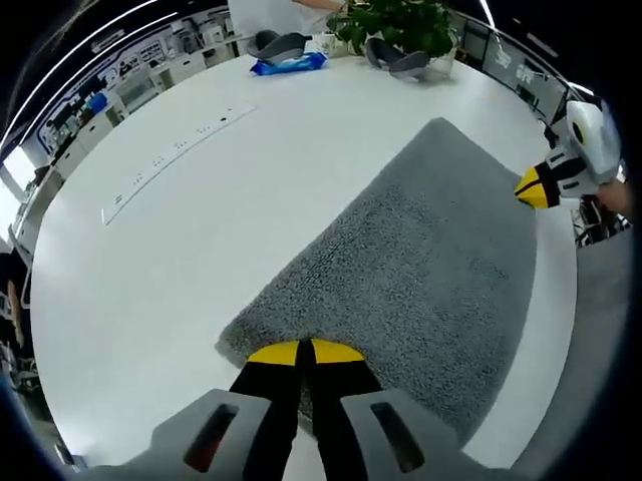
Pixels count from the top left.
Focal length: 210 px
> Would the white bench at (x=201, y=230) be more than 200 mm from the camera in this shot?
(1) No
(2) Yes
(1)
> For my depth test, please say which of pixel (x=260, y=243) and the grey towel at (x=421, y=261) is the farther object.
(1) pixel (x=260, y=243)
(2) the grey towel at (x=421, y=261)
(1)
> Say the depth of pixel (x=365, y=171).
(1) 191 mm
(2) 125 mm
(1)
> distance from camera to pixel (x=265, y=86)?
(1) 177 mm
(2) 326 mm
(2)
